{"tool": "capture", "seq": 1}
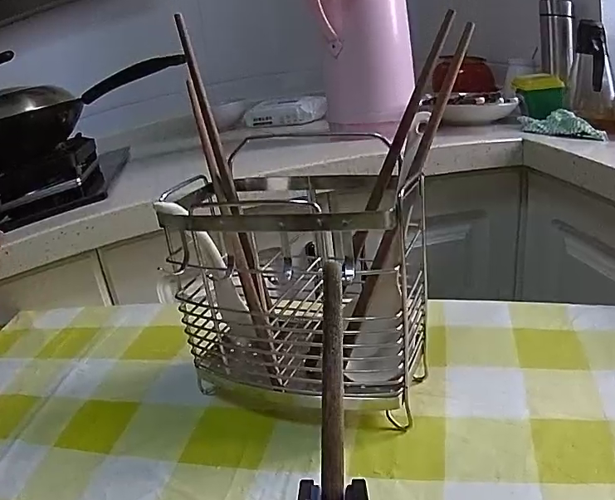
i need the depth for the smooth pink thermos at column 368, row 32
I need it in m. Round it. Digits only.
0.67
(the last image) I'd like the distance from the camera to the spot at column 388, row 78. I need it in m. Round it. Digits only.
0.70
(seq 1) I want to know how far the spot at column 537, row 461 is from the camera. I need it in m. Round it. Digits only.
0.27
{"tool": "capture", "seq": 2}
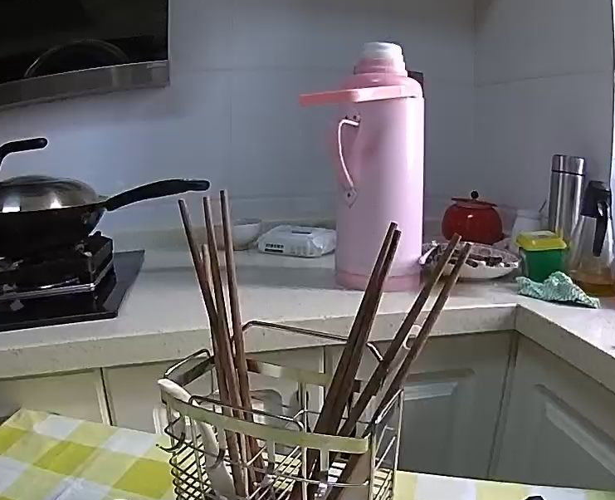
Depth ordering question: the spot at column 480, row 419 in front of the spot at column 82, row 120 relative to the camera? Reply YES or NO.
YES.
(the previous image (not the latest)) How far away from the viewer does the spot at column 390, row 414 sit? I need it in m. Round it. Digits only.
0.32
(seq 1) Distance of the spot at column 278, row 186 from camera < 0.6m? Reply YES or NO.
YES.
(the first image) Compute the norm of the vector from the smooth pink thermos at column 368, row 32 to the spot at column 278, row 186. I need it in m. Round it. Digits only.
0.42
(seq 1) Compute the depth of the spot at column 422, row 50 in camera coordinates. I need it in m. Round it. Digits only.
1.21
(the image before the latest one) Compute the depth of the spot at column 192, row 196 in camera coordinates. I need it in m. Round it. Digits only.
0.33
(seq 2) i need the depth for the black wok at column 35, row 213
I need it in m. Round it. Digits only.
0.73
